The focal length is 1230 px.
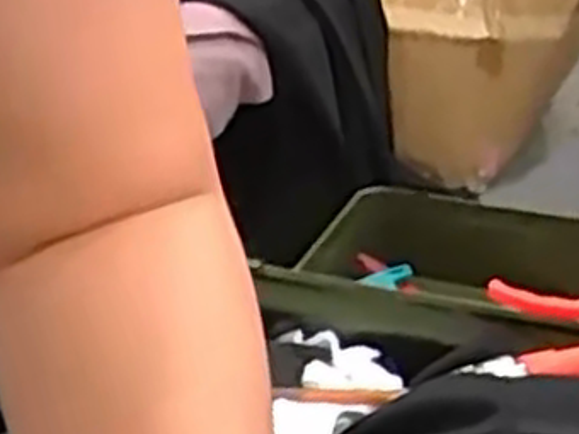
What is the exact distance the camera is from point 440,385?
2.050ft

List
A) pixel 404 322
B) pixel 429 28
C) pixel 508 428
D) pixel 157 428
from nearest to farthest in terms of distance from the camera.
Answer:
1. pixel 157 428
2. pixel 508 428
3. pixel 404 322
4. pixel 429 28

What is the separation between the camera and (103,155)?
34.0 centimetres

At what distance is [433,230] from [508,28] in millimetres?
1309

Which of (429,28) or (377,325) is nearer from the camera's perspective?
(377,325)

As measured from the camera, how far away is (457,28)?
2446 millimetres

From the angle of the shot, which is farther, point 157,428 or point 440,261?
point 440,261

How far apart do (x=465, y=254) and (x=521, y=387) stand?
55.7cm

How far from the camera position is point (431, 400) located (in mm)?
618

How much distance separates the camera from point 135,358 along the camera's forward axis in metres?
0.313

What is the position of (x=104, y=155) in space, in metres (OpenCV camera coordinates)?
(-0.051, -0.017, 0.340)

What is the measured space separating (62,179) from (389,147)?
2049 mm

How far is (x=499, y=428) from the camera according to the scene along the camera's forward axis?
59.2 centimetres

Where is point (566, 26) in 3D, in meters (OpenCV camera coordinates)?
(0.554, -0.381, 2.461)

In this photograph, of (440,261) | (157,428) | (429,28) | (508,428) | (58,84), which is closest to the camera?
(157,428)

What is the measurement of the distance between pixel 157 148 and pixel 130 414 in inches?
3.28

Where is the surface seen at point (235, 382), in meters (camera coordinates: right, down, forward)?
(-0.014, 0.044, 0.328)

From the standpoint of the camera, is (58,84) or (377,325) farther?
(377,325)

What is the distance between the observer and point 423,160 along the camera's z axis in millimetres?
2435

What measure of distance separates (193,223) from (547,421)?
314 mm

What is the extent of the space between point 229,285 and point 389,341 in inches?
17.00

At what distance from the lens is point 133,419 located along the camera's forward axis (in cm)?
30.2

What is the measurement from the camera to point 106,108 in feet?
1.102
